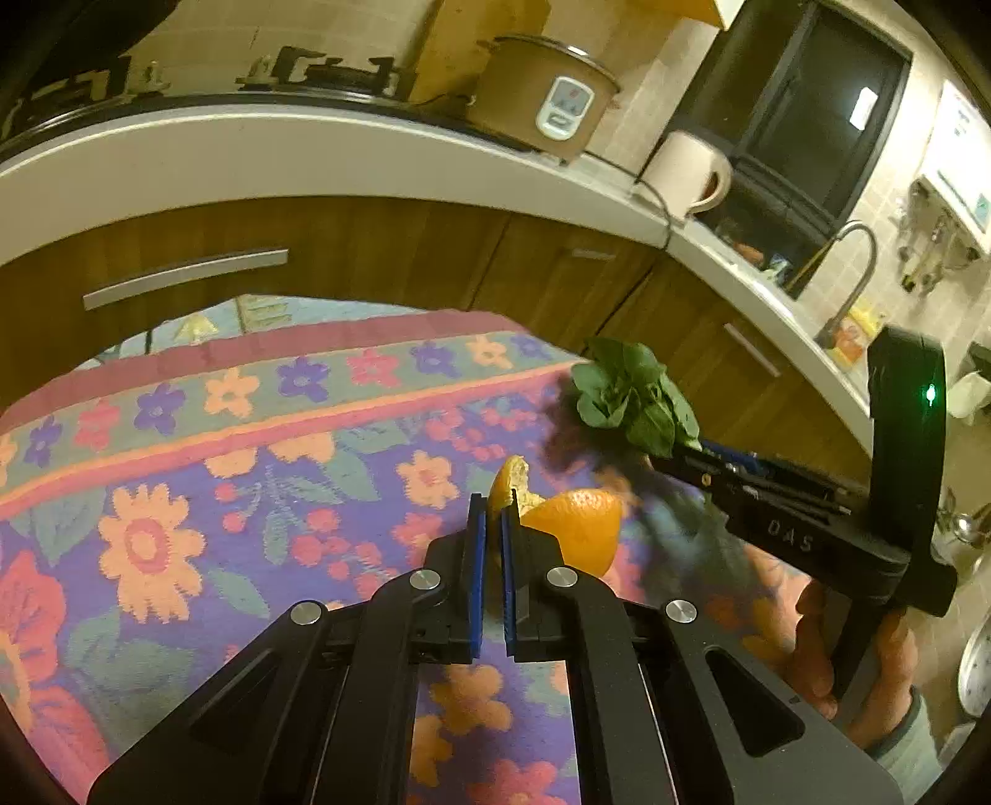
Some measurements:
For the bok choy leaves @ (632, 397), the width is 0.04 m.
In the comparison between the flowered tablecloth @ (217, 496) and the white countertop @ (310, 161), the closer to the camera is the flowered tablecloth.
Between the bok choy leaves @ (632, 397) and the rice cooker @ (545, 100), the one closer to the camera is the bok choy leaves.
